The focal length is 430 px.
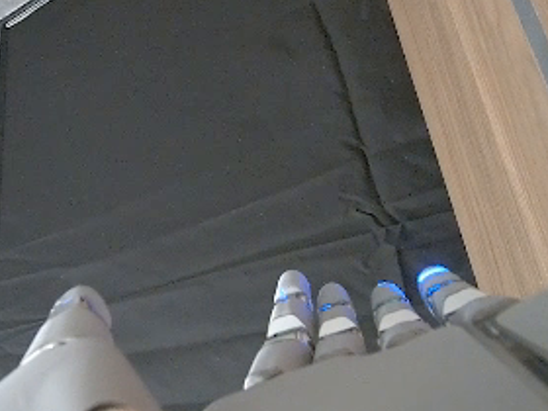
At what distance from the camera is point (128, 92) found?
2.849 feet

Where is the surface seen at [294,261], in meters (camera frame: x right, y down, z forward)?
(0.027, 0.079, 0.660)

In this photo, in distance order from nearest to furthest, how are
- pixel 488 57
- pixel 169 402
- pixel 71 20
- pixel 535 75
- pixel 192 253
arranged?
1. pixel 535 75
2. pixel 488 57
3. pixel 169 402
4. pixel 192 253
5. pixel 71 20

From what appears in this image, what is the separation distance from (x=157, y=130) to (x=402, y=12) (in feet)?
1.493

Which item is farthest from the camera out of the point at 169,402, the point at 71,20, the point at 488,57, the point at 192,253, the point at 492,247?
the point at 71,20

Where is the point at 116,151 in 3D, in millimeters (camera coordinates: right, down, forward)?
(-313, -96, 830)

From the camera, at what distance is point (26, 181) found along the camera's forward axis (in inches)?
34.47

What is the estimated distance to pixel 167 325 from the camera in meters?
0.687

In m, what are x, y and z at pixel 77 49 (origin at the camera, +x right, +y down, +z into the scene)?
(-0.447, -0.321, 0.957)

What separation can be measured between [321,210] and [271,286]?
131mm

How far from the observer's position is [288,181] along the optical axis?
0.702m

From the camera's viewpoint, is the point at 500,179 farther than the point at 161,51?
No

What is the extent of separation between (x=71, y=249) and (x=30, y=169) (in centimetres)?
22.6

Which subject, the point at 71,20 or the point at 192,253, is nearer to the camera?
the point at 192,253

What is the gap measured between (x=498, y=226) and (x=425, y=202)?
21.7 cm

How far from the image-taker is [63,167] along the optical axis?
85.9 centimetres

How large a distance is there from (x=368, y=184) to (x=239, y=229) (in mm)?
206

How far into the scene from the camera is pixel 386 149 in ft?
2.184

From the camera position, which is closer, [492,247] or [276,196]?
[492,247]

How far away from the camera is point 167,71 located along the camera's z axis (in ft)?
2.796

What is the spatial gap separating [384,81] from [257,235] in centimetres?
28.5

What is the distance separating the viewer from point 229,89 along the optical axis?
791mm

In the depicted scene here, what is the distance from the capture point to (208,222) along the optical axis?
2.371ft
